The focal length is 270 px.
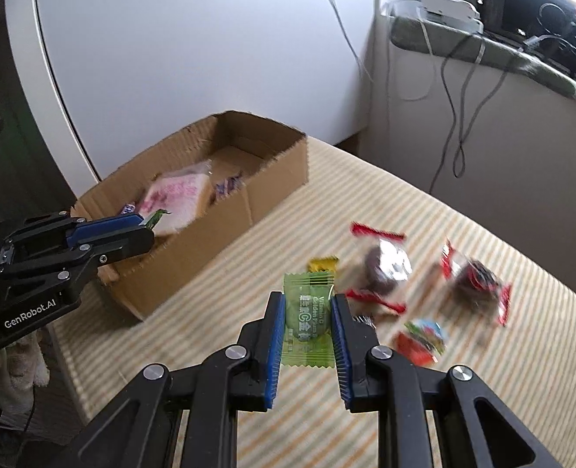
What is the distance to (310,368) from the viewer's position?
0.601 feet

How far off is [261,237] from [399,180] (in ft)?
0.609

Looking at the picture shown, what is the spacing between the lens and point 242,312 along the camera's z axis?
0.219m

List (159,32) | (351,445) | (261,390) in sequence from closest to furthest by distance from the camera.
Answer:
(261,390) < (351,445) < (159,32)

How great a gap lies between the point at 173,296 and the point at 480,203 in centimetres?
63.0

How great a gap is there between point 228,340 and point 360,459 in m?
0.137

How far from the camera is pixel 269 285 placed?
236 millimetres

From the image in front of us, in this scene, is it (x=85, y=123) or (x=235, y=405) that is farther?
(x=85, y=123)

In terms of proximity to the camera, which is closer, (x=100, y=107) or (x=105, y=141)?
(x=100, y=107)

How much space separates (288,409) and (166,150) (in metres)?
0.331

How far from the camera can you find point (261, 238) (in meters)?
0.272

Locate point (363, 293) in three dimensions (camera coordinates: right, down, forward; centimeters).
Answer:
(5.7, 4.6, 19.7)

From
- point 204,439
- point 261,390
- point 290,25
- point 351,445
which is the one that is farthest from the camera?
point 290,25

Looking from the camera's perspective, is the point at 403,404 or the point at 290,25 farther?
the point at 290,25

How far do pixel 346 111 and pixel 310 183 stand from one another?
14.24 inches

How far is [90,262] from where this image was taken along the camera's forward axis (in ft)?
0.383

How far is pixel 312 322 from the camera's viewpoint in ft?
0.403

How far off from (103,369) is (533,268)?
45.3 cm

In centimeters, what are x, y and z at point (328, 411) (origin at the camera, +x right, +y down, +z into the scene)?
(2.7, 12.6, 15.9)

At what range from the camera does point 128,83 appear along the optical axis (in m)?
0.254

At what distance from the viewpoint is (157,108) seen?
30.4 cm

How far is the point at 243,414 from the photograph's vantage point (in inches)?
6.34

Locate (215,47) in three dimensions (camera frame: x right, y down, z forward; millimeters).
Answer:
(-107, -261, 303)
